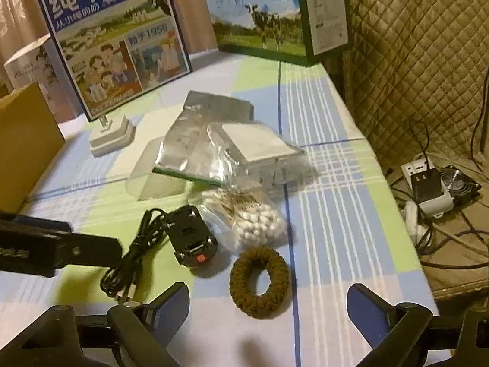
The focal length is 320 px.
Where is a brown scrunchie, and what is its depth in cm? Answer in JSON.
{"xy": [264, 258], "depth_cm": 22.6}
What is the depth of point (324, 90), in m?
0.43
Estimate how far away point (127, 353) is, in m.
0.07
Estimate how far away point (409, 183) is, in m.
0.63
